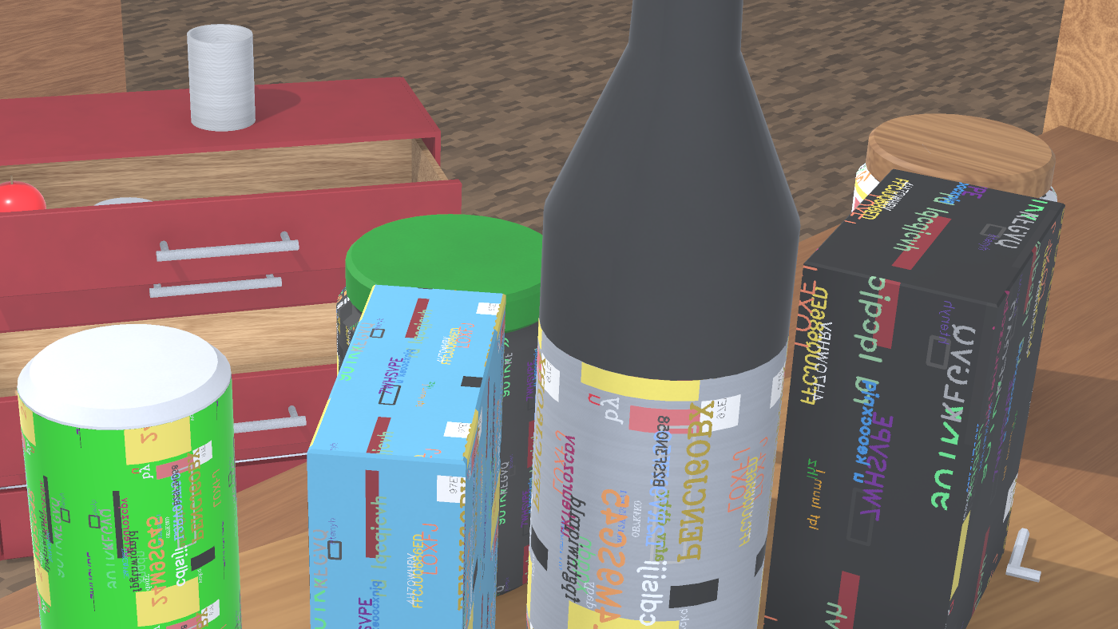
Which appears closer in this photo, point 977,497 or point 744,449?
point 744,449

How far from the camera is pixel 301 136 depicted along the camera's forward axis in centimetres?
208.4

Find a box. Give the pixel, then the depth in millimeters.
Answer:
(909, 405), 603 millimeters

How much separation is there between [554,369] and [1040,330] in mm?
221

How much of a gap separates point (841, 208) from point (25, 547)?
167.7 centimetres

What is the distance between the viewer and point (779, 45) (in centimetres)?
417.8

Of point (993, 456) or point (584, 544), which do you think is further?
point (993, 456)

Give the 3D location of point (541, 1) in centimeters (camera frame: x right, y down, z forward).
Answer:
(-4.4, -75.7, 441.6)

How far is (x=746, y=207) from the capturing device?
0.511 metres

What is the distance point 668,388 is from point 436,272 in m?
0.144

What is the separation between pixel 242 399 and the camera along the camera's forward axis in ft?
6.590

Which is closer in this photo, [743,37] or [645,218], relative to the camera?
[645,218]

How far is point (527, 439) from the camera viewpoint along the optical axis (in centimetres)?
65.1

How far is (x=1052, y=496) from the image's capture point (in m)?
0.767

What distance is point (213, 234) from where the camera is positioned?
6.363 feet

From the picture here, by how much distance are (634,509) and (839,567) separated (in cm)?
12.7

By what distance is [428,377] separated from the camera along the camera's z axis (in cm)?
45.8

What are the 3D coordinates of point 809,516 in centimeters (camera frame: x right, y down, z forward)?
(8.7, 7.1, 63.7)
